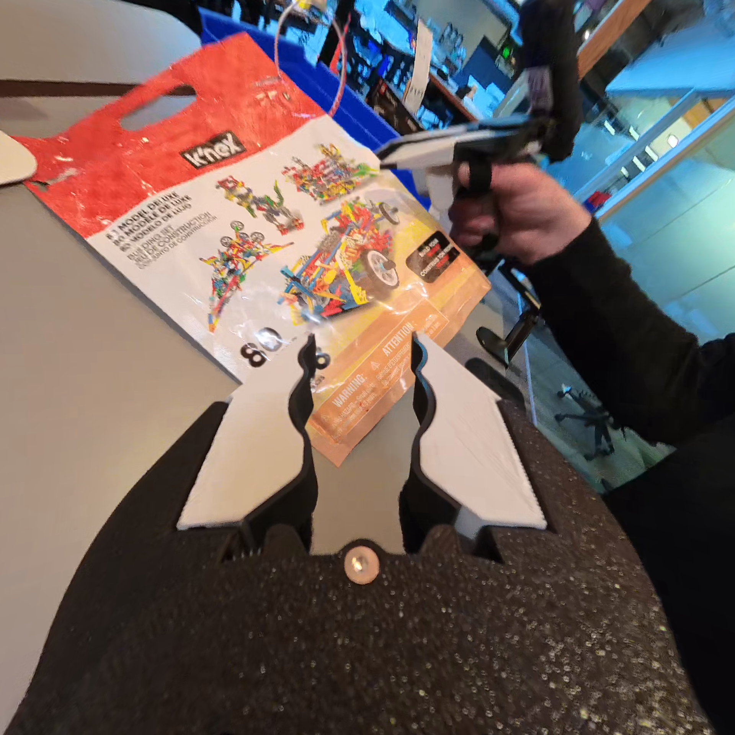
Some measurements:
Taking the spot at pixel x=443, y=116 as the reference, how far behind it is the spot at pixel x=664, y=41 in depth? I need it in cm. No need to be exact. roughly 214 cm
closer to camera: the spot at pixel x=99, y=377 or the spot at pixel x=479, y=561? the spot at pixel x=479, y=561
How far back is the spot at pixel x=253, y=114 relative to the spot at pixel x=75, y=380, as seen by the camera? I need it in cm. No need to be exact. roughly 11 cm
